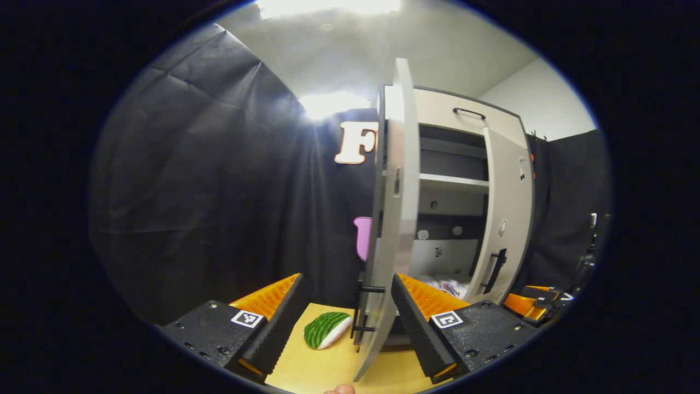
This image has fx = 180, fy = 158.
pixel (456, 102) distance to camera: 38.8 cm
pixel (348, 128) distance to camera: 100.4 cm
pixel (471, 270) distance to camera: 62.0 cm
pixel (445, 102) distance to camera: 39.2 cm
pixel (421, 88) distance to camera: 40.1 cm
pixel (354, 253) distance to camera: 93.4 cm
